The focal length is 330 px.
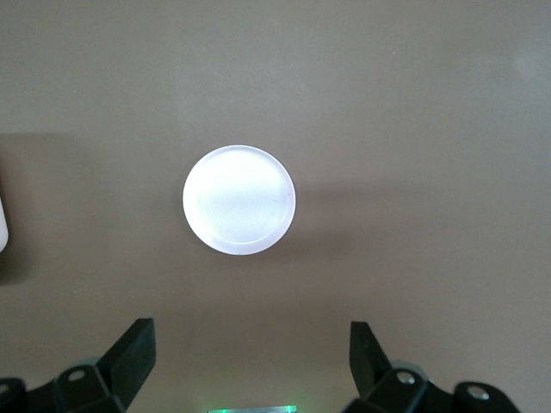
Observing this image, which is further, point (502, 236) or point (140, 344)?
point (502, 236)

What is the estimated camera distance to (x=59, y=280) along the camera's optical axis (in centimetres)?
59.4

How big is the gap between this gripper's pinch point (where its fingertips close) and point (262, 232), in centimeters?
41.4

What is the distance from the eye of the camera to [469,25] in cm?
51.5

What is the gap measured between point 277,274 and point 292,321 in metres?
0.10

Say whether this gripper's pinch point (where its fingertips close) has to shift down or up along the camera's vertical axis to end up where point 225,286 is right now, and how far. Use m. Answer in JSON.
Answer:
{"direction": "down", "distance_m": 0.082}

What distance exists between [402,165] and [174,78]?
0.40 m

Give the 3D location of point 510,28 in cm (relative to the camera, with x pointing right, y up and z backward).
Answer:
(36.5, 28.1, -51.8)

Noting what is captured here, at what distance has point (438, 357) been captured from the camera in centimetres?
64.5

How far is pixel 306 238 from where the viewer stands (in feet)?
1.92

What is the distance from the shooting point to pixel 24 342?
0.62m

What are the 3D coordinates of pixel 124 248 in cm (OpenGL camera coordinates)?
(-26.9, -7.1, -58.3)

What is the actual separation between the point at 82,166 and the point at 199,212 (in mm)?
207

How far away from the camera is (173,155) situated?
1.802ft

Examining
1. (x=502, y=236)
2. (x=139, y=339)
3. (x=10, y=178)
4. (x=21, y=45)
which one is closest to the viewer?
(x=139, y=339)

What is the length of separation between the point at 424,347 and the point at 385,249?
22.0 centimetres

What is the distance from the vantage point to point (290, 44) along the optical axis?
515 mm

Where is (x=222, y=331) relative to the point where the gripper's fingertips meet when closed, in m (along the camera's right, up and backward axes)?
(-0.092, -0.172, -0.459)

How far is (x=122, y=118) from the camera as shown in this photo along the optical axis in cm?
53.4

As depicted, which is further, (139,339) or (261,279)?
(261,279)

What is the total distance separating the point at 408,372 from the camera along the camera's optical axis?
4.19 inches

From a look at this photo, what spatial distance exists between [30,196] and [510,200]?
82.7cm

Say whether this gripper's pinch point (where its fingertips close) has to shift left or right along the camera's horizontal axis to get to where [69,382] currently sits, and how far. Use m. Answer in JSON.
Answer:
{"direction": "left", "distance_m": 0.053}

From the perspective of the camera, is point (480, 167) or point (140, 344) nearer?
point (140, 344)

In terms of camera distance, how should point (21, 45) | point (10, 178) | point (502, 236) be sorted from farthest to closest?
point (502, 236), point (10, 178), point (21, 45)

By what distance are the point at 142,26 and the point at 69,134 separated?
0.21 metres

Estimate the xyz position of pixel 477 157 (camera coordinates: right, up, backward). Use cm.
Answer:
(33.9, 8.7, -56.2)
